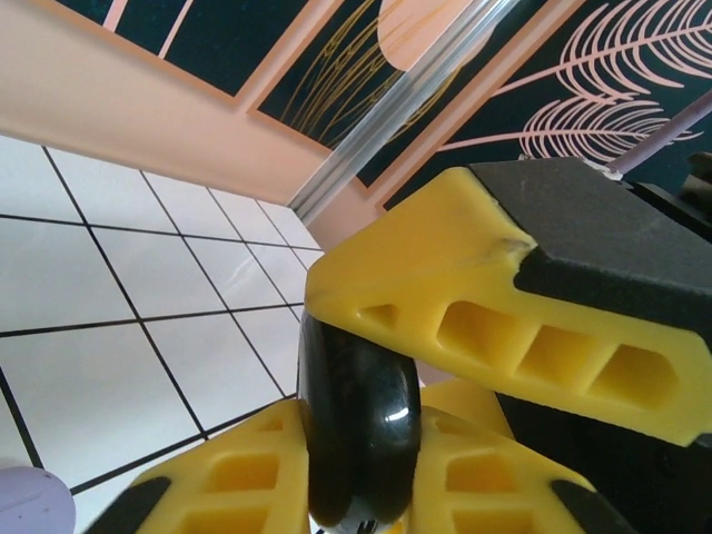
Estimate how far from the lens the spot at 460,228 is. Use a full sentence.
Seen from the camera, the spot at 460,228 lies at a depth of 6.7 centimeters.
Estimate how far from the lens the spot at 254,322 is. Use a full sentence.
Seen from the camera, the spot at 254,322 lies at a depth of 44.0 centimeters.
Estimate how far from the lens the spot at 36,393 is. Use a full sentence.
Seen from the camera, the spot at 36,393 lies at a depth of 24.2 centimeters.
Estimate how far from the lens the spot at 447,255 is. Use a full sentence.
Seen from the camera, the spot at 447,255 lies at a depth of 6.4 centimeters.
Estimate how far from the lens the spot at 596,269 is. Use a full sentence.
Seen from the camera, the spot at 596,269 lies at a depth of 5.6 centimeters.
